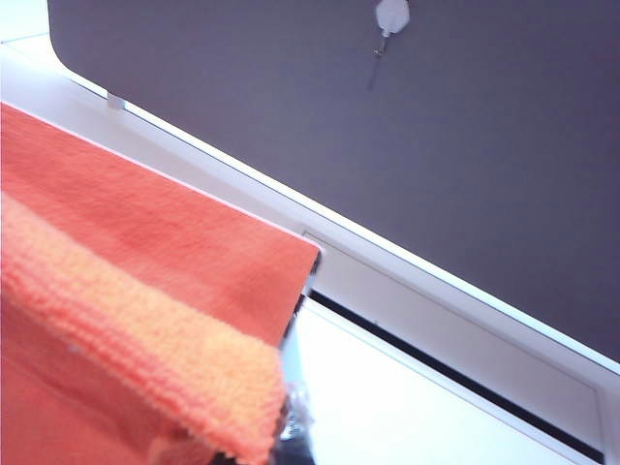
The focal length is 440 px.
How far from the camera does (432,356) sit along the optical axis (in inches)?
17.91

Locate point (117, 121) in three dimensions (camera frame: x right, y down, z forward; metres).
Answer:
(-0.258, -0.143, 0.577)

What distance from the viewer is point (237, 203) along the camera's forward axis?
0.533 meters

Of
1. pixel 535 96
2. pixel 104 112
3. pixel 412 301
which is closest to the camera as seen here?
pixel 535 96

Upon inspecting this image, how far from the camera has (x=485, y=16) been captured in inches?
14.87

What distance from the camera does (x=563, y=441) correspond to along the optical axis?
429mm

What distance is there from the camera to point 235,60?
48.6 centimetres

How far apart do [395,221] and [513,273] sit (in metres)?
0.144

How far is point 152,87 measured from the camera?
0.547 meters

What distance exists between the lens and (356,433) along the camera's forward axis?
368 millimetres

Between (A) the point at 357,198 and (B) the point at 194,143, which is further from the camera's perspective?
(B) the point at 194,143

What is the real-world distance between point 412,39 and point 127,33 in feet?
1.090

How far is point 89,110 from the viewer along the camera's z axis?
0.573 m

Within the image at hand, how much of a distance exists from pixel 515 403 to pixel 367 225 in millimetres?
246

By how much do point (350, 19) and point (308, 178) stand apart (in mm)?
184

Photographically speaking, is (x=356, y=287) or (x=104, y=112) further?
(x=104, y=112)

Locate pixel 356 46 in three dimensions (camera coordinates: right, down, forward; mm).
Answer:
(39, -179, 431)

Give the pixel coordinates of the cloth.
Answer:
[117,339]

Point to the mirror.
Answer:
(195, 243)
